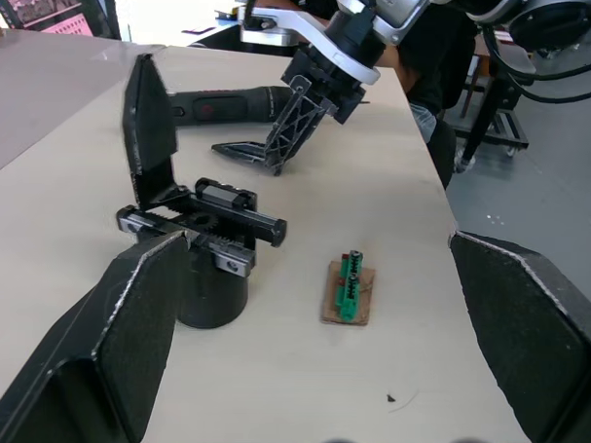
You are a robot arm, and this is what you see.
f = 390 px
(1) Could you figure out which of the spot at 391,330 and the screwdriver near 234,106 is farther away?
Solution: The screwdriver near 234,106.
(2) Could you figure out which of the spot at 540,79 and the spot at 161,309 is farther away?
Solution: The spot at 540,79.
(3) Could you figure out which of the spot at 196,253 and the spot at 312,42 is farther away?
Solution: The spot at 312,42.
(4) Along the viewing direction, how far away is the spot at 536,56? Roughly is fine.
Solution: 36 cm.
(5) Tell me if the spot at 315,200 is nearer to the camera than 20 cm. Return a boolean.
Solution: False
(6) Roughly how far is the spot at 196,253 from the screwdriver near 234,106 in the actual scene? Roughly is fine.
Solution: 24 cm.
